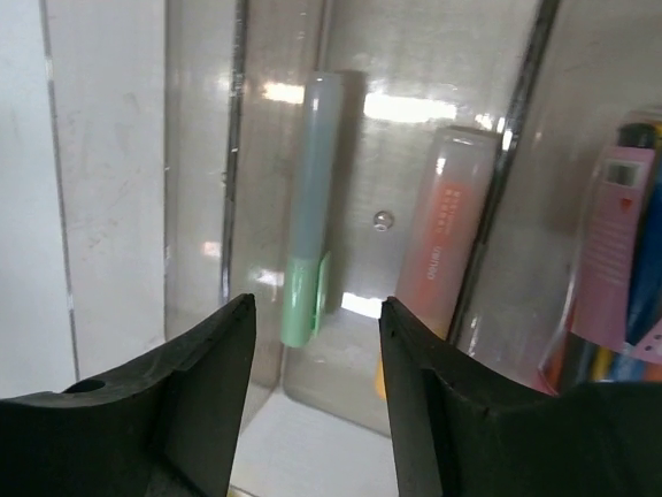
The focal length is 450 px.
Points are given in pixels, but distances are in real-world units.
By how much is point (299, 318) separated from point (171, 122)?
0.112 meters

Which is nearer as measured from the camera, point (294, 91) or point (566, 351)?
point (566, 351)

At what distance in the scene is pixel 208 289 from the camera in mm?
242

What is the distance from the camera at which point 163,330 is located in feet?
0.869

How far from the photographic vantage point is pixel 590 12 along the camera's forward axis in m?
0.145

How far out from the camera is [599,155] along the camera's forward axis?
0.156m

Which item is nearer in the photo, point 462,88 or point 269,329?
point 462,88

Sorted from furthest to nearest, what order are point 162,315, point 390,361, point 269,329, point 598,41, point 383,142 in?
point 162,315, point 269,329, point 383,142, point 598,41, point 390,361

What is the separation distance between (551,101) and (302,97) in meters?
0.096

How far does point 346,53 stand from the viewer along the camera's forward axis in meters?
0.177

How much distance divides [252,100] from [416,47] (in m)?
0.074

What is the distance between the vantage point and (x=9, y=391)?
34.9 centimetres

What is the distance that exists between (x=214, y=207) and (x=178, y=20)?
0.280ft

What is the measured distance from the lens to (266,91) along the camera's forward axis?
7.66 inches

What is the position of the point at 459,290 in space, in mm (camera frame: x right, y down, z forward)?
(51, 17, 180)

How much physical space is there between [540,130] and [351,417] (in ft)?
0.535

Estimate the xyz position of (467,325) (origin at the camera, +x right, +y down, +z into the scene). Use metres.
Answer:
(0.059, 0.033, 0.195)

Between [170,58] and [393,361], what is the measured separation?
174 mm

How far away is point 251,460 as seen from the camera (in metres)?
0.274

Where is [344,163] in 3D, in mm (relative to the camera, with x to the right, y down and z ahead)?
(6, -36, 192)

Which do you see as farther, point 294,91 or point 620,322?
point 294,91

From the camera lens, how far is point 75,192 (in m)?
0.184

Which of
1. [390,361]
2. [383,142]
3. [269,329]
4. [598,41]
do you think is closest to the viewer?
[390,361]
